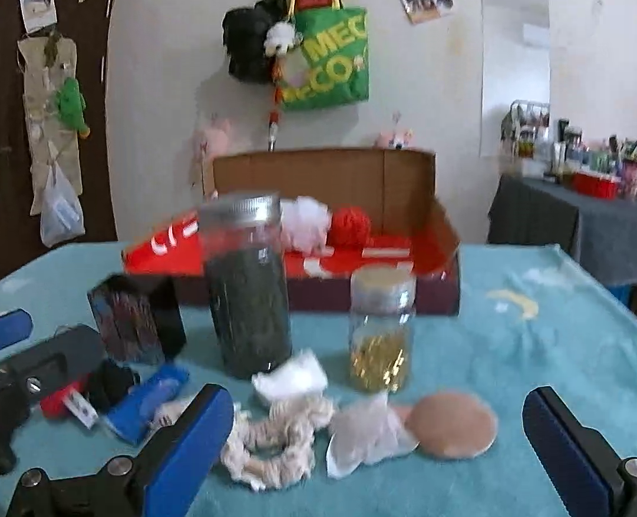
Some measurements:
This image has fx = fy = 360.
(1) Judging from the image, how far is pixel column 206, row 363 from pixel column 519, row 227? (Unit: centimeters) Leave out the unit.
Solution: 110.3
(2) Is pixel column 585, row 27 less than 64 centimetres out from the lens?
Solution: No
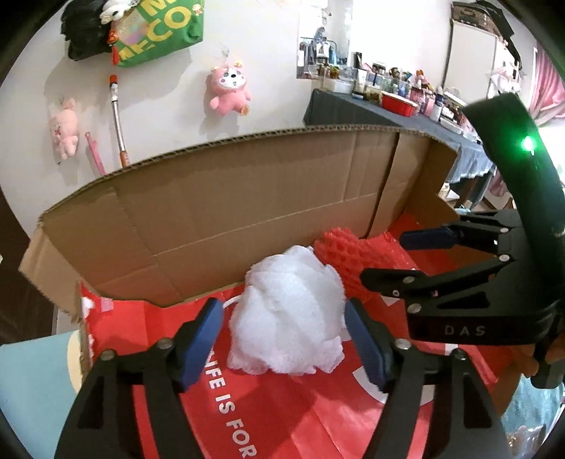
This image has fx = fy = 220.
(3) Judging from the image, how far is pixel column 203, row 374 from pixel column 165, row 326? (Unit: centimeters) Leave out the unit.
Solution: 5.7
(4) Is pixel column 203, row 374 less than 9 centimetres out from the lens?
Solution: No
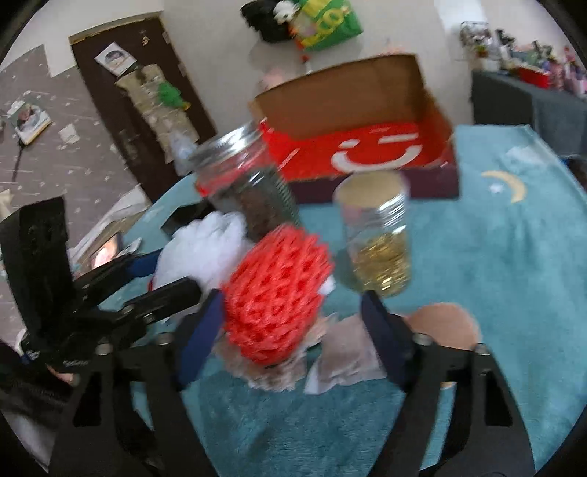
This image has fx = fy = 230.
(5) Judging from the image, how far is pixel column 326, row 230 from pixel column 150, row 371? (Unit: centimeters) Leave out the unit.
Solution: 19.9
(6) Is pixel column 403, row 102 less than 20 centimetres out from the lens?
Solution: No
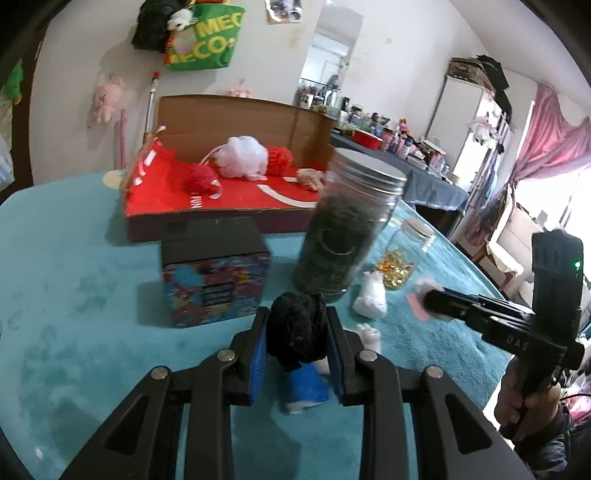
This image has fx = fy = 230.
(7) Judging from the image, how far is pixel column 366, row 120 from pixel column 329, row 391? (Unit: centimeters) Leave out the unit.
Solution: 165.5
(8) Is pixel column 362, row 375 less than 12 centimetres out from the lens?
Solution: Yes
